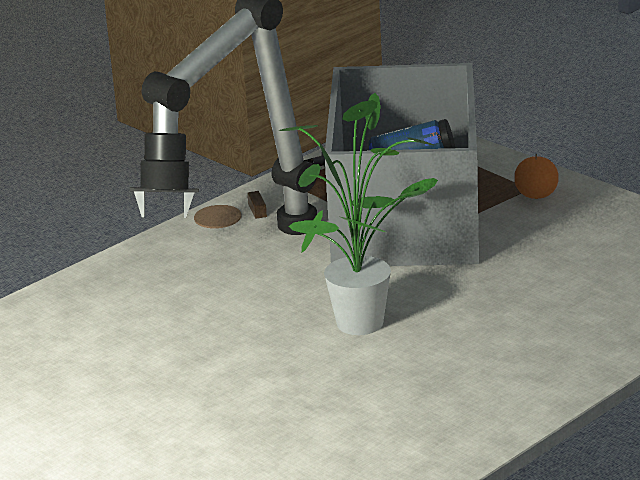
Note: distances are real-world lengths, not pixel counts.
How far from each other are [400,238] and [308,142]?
222.9 cm

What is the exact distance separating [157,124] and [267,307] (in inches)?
14.29

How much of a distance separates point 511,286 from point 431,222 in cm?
17.9

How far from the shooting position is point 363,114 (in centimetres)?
318.5

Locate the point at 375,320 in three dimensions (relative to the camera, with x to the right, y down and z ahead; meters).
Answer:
(0.092, 0.133, 3.324)

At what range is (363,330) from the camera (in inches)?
130.95

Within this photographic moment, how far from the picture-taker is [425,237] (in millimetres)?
3504

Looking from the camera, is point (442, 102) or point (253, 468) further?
point (442, 102)

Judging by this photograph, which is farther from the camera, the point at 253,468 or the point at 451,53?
the point at 451,53

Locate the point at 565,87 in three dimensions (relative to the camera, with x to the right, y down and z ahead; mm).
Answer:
(735, -457, 6023)

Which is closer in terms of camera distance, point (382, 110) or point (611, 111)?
point (382, 110)

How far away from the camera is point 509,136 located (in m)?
5.740

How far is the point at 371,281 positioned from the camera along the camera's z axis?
3.287 metres

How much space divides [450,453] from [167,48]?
9.355 feet

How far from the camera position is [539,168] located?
12.103 ft

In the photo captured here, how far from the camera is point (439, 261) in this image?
352.5 centimetres

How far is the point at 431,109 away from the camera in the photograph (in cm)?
379.2

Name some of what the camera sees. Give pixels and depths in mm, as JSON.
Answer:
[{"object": "block", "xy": [257, 204], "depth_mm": 3715}]
